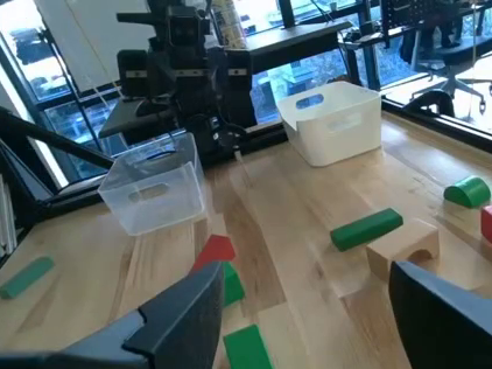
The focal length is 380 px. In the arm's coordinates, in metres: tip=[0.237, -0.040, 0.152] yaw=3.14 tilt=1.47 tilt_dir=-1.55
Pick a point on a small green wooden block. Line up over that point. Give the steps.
Small green wooden block: at (469, 193)
Going straight down, the gripper lands: below the image
Offset right in the image ≈ 0.166 m
Offset up in the image ≈ 0.282 m
Image right, in the arm's axes = (cos(yaw), sin(yaw)) = (cos(3.14), sin(3.14)) = (-1.000, 0.002)
Image up, in the arm's axes = (-sin(yaw), cos(yaw)) = (-0.002, -1.000)
Move = offset right × image right + offset up × image up = 0.166 × (-1.000, 0.002) + 0.282 × (-0.002, -1.000) = (-0.167, -0.282) m
Target = tip + move = (0.237, -0.040) + (-0.167, -0.282) = (0.070, -0.322) m
Length of the move = √((-0.167)² + (-0.282)²) = 0.328 m
Lined up to begin with (within 0.02 m)? 0.328 ≥ 0.02, so no
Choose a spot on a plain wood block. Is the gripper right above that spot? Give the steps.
Plain wood block: at (414, 238)
Going straight down, the gripper lands: below the image
Offset right in the image ≈ 0.083 m
Offset up in the image ≈ 0.204 m
Image right, in the arm's axes = (cos(yaw), sin(yaw)) = (cos(3.14), sin(3.14)) = (-1.000, 0.002)
Image up, in the arm's axes = (-sin(yaw), cos(yaw)) = (-0.002, -1.000)
Move = offset right × image right + offset up × image up = 0.083 × (-1.000, 0.002) + 0.204 × (-0.002, -1.000) = (-0.083, -0.204) m
Target = tip + move = (0.237, -0.040) + (-0.083, -0.204) = (0.154, -0.244) m
Length of the move = √((-0.083)² + (-0.204)²) = 0.220 m
Lined up (within 0.02 m)? 0.220 ≥ 0.02, so no
